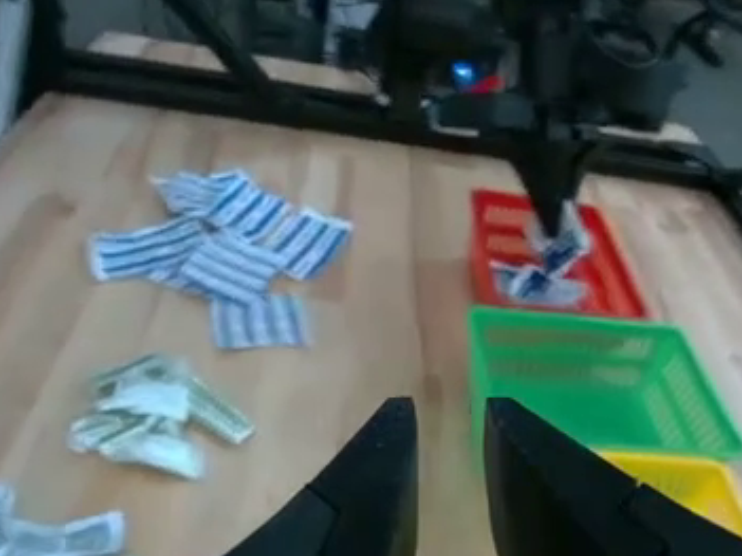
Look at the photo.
The side offset from the fingertips to the yellow bin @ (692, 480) works out to 15 centimeters to the right.
